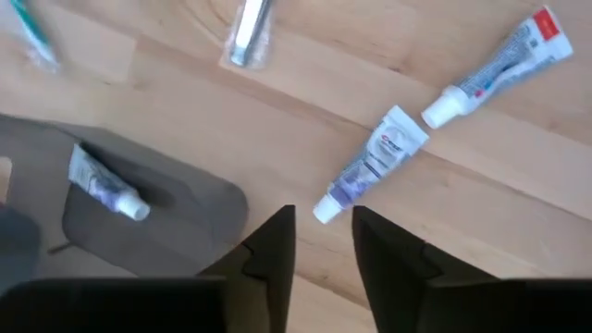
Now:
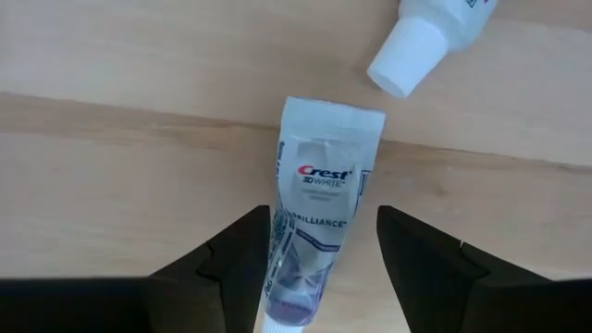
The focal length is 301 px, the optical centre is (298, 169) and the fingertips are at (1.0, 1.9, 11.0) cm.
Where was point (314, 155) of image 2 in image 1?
[392, 133]
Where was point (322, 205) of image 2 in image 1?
[383, 155]
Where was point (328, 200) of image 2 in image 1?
[387, 155]
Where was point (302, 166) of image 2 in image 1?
[384, 135]
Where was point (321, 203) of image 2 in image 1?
[383, 154]
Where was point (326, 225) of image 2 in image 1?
[380, 163]
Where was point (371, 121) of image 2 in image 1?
[420, 134]
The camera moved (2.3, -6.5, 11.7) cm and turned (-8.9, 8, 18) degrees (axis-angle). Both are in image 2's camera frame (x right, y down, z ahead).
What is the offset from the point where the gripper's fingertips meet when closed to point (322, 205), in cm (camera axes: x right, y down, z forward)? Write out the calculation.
In image 1: (383, 155)
Lens distortion: small
Corrected for the turn = (383, 155) rotated by (8.9, -8, -18) degrees = (326, 90)
Disparity in y = 90 - 205 = -115 px
Pixels from centre = 90 - 169 = -79 px
Depth = (focal length * move down - pixels from centre * move ahead) / disparity = (301 * (-6.5) - (-79) * 11.7) / (-115) = (-1956.5 - (-924.3)) / (-115) = -1032.2 / (-115) = 9.0 cm
Right of the camera = (x - centre x) * depth / focal length = (322 - 298) * 9.0 / 301 = 0.7 cm
Down from the camera = (y - centre y) * depth / focal length = (205 - 169) * 9.0 / 301 = 1.1 cm
Offset = (right, down, depth) - fingertips = (0.7, 1.1, 9.0) - (1.0, 1.9, 11.0) = (-0.3, -0.8, -2.0) cm
If I closed now, would that point be between the fingertips? maybe
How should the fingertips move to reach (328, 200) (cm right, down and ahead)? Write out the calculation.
In image 1: (387, 155)
Lens distortion: small
Corrected for the turn = (387, 155) rotated by (8.9, -8, -18) degrees = (329, 89)
Disparity in y = 89 - 200 = -111 px
Pixels from centre = 89 - 169 = -80 px
Depth = (focal length * move down - pixels from centre * move ahead) / disparity = (301 * (-6.5) - (-80) * 11.7) / (-111) = (-1956.5 - (-936)) / (-111) = -1020.5 / (-111) = 9.2 cm
Right of the camera = (x - centre x) * depth / focal length = (328 - 298) * 9.2 / 301 = 0.9 cm
Down from the camera = (y - centre y) * depth / focal length = (200 - 169) * 9.2 / 301 = 0.9 cm
Offset = (right, down, depth) - fingertips = (0.9, 0.9, 9.2) - (1.0, 1.9, 11.0) = (-0.1, -1.0, -1.8) cm
If I closed now, would that point be between the fingertips? maybe
